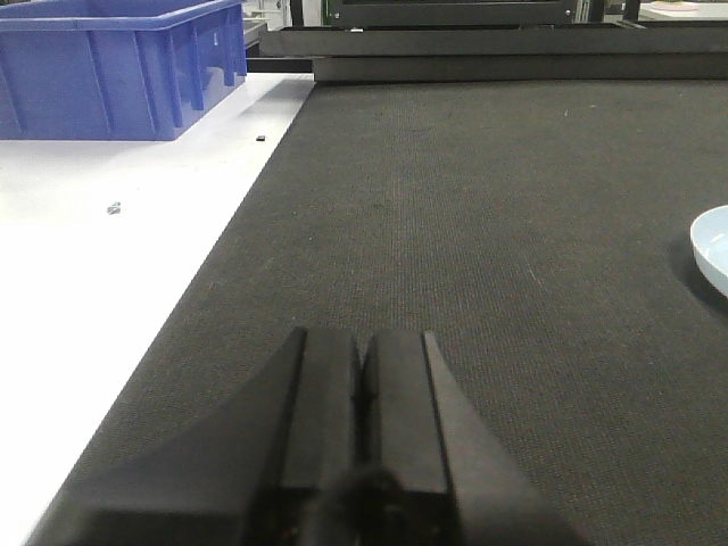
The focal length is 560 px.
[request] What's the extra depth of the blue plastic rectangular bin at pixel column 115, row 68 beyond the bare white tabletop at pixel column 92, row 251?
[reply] 24.8 cm
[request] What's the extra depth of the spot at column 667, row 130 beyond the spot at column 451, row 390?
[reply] 59.4 cm
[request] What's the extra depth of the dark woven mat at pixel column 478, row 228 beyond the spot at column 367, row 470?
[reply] 39.8 cm
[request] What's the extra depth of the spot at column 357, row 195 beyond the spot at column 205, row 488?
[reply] 48.8 cm
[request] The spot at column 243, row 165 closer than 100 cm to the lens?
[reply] yes
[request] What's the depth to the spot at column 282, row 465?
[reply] 7.4 cm
